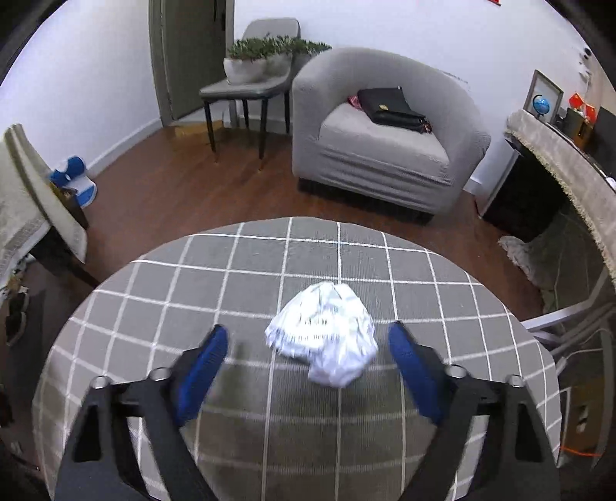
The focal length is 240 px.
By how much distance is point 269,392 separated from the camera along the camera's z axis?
11.9 centimetres

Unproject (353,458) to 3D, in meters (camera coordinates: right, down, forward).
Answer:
(0.026, 0.112, 0.097)

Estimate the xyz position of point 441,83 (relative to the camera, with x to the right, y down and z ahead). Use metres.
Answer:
(0.613, -0.808, 0.728)

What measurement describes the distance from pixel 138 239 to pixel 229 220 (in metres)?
0.426

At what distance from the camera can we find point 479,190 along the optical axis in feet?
3.721

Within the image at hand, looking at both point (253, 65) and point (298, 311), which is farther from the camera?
point (253, 65)

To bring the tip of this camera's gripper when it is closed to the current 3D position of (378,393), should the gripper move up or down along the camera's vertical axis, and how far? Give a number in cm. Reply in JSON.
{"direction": "down", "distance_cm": 4.4}

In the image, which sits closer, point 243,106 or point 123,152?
point 243,106

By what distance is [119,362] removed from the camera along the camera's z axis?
11.3 centimetres

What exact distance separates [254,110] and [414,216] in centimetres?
122.7

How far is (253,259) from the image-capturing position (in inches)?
6.79

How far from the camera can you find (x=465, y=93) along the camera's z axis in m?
0.647

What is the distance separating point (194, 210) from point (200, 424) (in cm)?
100.3

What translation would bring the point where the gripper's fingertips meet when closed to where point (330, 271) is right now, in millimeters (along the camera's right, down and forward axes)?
(16, -28, 42)

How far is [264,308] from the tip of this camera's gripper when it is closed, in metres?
0.037

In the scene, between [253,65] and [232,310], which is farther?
[253,65]

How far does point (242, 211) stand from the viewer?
37.43 inches

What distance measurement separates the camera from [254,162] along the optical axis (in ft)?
3.907

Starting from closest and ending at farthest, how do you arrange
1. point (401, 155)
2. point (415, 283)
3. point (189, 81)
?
point (415, 283)
point (401, 155)
point (189, 81)

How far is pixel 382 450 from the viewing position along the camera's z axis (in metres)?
0.099

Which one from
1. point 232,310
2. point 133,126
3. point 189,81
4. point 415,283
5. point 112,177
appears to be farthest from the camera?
point 189,81

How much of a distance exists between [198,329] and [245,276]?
0.050m

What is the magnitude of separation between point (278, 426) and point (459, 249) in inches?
42.78

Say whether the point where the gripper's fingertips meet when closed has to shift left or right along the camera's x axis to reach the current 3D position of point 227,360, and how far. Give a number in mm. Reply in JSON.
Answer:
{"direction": "left", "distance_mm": 50}

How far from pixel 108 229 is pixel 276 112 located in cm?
122.5

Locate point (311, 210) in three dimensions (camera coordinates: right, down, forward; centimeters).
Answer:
(1.6, -20.4, 97.5)

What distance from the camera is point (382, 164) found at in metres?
0.760
